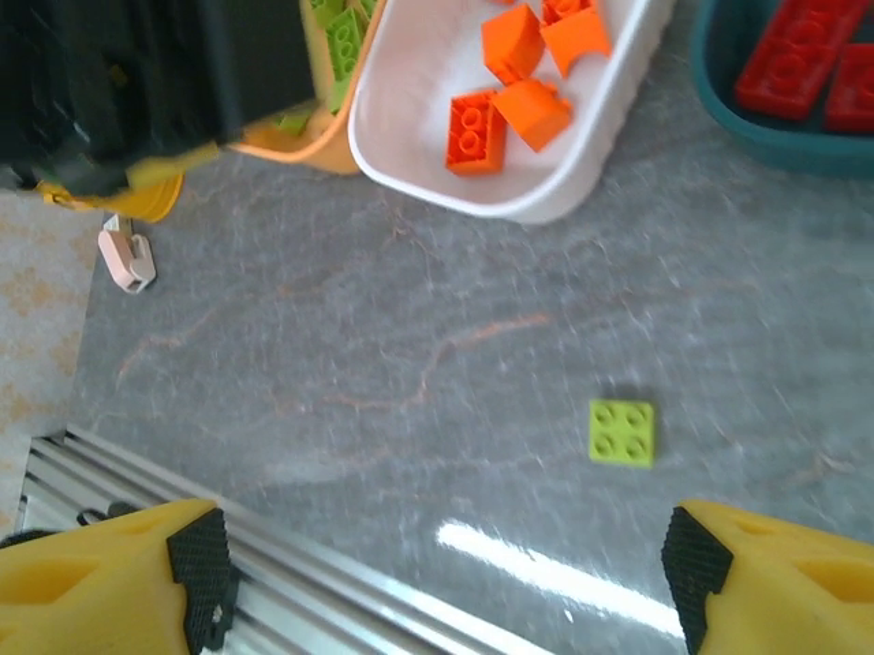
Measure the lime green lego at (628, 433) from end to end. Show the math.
Real size ≈ 3.2 cm
Edges: (590, 433), (654, 433)
Apparent size = 654 − 590 = 64 px
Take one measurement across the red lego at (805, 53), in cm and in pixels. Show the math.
Real size ≈ 3.5 cm
Edges: (766, 31), (832, 68)
Apparent size = √((832 − 766)² + (68 − 31)²) = 76 px
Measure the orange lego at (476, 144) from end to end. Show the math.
Real size ≈ 5.3 cm
Edges: (476, 93), (476, 175)
Apparent size = 175 − 93 = 82 px
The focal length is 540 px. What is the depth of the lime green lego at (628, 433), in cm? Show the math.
Depth = focal length × real size / apparent size = 540 × 3.2 / 64 = 27.0 cm
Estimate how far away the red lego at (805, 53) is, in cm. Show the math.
Depth = focal length × real size / apparent size = 540 × 3.5 / 76 = 24.9 cm
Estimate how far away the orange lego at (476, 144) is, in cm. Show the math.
Depth = focal length × real size / apparent size = 540 × 5.3 / 82 = 34.9 cm
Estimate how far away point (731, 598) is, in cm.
7.4
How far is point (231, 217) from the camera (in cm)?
49.9
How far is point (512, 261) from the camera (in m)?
0.342
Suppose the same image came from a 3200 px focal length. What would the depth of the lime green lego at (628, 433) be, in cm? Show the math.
Depth = focal length × real size / apparent size = 3200 × 3.2 / 64 = 160.0 cm
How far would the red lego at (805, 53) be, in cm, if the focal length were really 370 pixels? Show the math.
Depth = focal length × real size / apparent size = 370 × 3.5 / 76 = 17.0 cm
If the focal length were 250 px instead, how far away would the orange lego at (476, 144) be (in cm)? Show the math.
Depth = focal length × real size / apparent size = 250 × 5.3 / 82 = 16.2 cm
